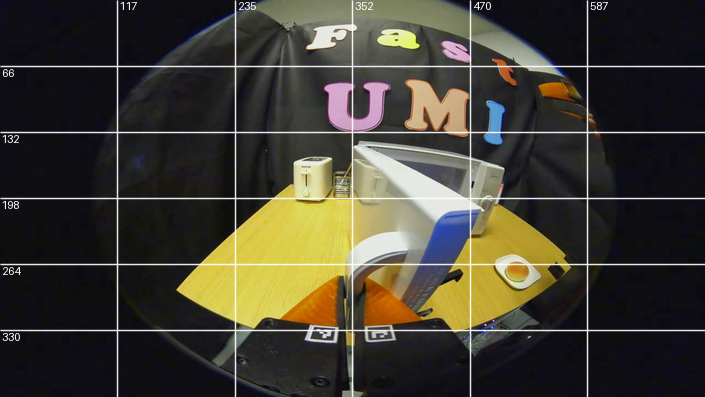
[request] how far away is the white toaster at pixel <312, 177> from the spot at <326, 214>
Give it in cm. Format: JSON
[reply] {"result_cm": 15.5}
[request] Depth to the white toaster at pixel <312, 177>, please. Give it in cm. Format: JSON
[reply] {"result_cm": 58.3}
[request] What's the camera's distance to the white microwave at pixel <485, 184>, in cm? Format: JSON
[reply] {"result_cm": 35.0}
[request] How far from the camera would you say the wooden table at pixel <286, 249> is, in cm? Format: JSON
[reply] {"result_cm": 36.9}
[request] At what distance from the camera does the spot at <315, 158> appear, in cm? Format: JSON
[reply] {"result_cm": 65.6}
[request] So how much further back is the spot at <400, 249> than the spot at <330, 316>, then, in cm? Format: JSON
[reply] {"result_cm": 2.4}
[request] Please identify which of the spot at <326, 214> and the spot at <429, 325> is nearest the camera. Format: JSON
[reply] {"result": "spot at <429, 325>"}
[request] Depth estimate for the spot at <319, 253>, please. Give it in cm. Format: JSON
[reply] {"result_cm": 36.8}
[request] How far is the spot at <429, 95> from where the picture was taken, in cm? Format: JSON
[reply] {"result_cm": 59.8}
